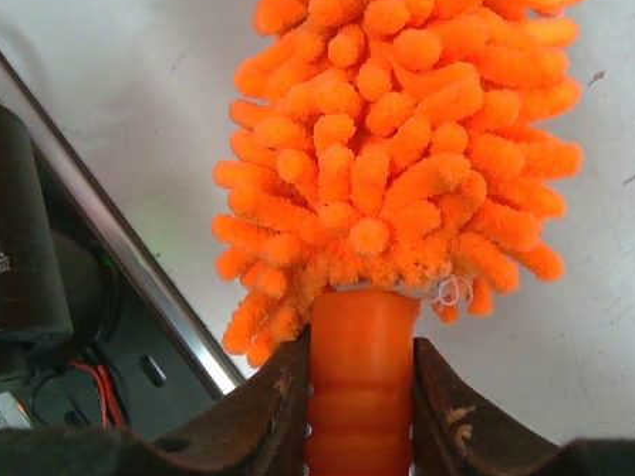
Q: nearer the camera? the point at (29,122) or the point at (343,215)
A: It's the point at (343,215).
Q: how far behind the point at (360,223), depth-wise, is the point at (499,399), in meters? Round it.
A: Roughly 0.14 metres farther from the camera.
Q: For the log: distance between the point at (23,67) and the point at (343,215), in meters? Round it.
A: 0.25 metres
